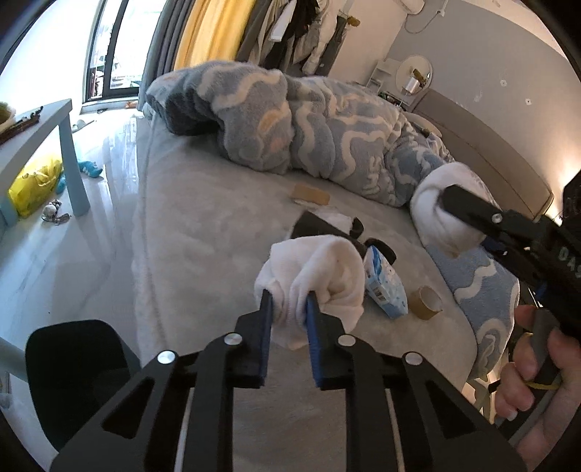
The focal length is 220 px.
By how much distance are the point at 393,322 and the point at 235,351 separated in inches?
7.79

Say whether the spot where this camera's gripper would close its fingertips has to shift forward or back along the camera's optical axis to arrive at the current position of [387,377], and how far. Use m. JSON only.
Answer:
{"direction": "back", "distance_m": 0.068}

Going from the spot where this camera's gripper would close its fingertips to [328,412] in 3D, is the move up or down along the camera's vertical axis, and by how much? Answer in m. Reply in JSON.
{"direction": "down", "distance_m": 0.093}

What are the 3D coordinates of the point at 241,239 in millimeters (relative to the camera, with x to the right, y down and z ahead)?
(-46, -2, 215)

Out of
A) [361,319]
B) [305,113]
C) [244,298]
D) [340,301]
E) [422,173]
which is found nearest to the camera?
[340,301]

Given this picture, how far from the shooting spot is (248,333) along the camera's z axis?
0.084 m

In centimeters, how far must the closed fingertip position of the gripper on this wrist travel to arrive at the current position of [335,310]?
3.0

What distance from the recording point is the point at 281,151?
31.6 centimetres

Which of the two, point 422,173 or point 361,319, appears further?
point 422,173

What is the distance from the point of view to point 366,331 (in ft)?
0.623

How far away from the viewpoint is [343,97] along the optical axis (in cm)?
37.8

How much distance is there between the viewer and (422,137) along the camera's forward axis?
49.2 cm

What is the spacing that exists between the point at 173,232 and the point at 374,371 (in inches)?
7.97

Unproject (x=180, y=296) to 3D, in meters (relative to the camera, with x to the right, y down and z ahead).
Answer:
(-0.085, 0.043, 0.157)

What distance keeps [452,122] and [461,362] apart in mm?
1992

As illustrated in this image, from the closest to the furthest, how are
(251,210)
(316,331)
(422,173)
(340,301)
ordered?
1. (316,331)
2. (340,301)
3. (251,210)
4. (422,173)

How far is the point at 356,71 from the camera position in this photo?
186.6cm

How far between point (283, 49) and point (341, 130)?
157.1 cm

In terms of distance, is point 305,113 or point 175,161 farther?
point 305,113

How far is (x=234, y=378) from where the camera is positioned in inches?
2.49

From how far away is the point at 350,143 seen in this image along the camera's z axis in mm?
349

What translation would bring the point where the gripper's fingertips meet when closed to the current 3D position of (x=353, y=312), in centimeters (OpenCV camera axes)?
(4.1, 1.0, 0.2)

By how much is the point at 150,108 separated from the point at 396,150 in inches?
46.49

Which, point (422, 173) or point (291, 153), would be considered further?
point (422, 173)

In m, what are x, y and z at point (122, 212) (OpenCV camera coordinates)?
(-0.638, -0.109, 0.682)

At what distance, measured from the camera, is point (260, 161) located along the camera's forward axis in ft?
1.037

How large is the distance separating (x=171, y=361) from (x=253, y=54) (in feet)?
5.975
